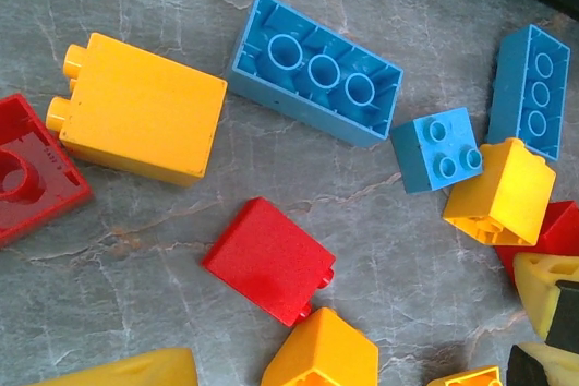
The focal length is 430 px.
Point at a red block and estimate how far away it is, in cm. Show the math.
Position in the image: (263, 256)
Opposite edges: (227, 228), (315, 290)
Size in the image = sqrt((315 - 227)^2 + (290 - 228)^2) = 108 px
Physical size ≈ 3.9 cm
Distance = focal length * physical size / size in the image = 430 * 3.9 / 108 = 15.5 cm
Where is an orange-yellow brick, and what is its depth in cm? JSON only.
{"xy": [497, 207], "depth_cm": 18.5}
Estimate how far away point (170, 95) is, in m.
0.125
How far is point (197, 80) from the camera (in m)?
0.129
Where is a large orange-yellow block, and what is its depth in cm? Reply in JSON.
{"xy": [142, 112], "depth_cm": 12.2}
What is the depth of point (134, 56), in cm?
12.1
